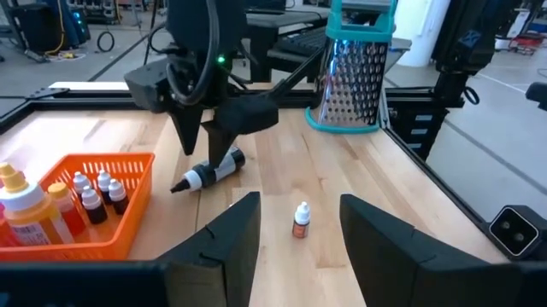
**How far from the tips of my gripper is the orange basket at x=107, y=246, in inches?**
8.5 inches

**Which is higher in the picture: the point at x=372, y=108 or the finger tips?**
The point at x=372, y=108

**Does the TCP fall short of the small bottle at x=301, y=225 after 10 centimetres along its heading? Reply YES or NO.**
YES

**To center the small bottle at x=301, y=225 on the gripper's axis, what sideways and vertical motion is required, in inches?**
Right by 0.7 inches, down by 5.2 inches

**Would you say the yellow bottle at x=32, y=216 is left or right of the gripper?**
Left

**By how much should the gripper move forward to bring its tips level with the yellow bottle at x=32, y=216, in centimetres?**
11.1 centimetres

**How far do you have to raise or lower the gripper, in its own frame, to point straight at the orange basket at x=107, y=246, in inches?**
Down by 4.0 inches

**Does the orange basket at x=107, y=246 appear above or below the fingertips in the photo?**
Below

